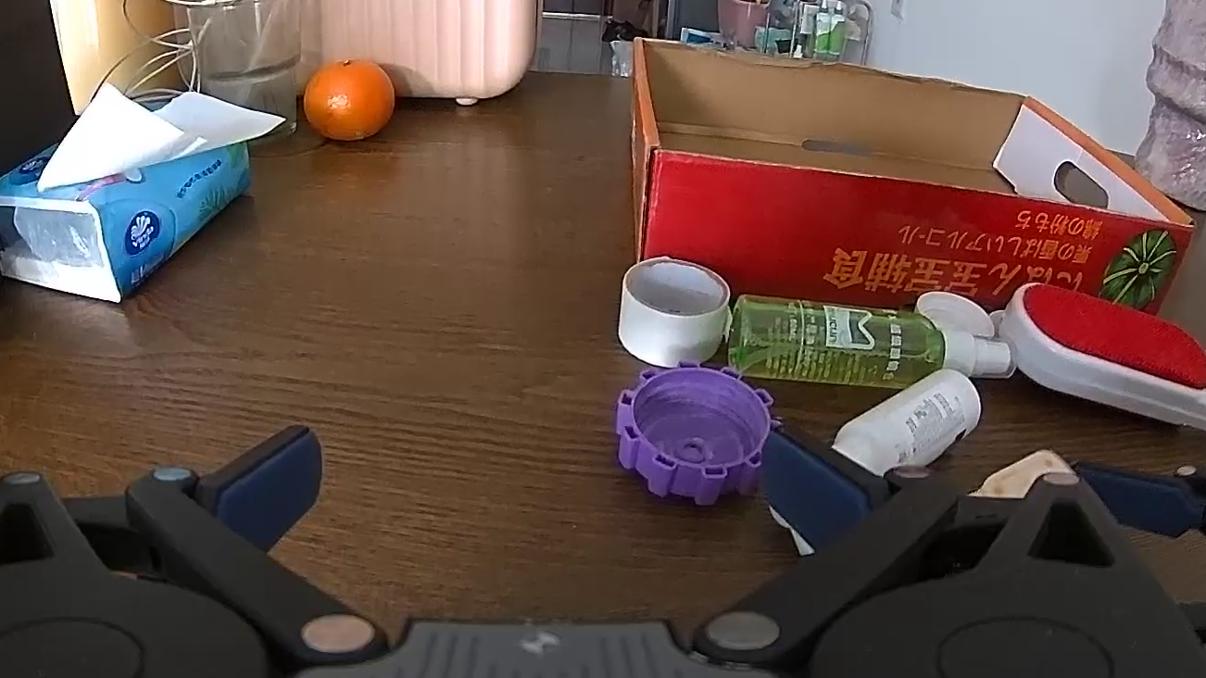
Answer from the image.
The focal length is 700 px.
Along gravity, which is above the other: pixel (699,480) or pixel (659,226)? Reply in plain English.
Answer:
The one that's higher is pixel (659,226).
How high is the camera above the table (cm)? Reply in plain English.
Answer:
The camera is 17.6cm above the table.
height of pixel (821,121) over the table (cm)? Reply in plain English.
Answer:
Measured up from the table, pixel (821,121) is at 2.0cm.
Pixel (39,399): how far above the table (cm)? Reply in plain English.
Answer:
Relative to the table, the height of pixel (39,399) is 0.0cm.
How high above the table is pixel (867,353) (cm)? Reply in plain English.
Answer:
Relative to the table, the height of pixel (867,353) is 2.4cm.
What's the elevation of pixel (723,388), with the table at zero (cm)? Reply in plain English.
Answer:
Relative to the table, the height of pixel (723,388) is 1.8cm.
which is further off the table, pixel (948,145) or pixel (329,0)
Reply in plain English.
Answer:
Of pixel (948,145) and pixel (329,0), pixel (329,0) is higher.
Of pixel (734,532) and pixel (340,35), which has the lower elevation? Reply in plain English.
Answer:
The one that's lower is pixel (734,532).
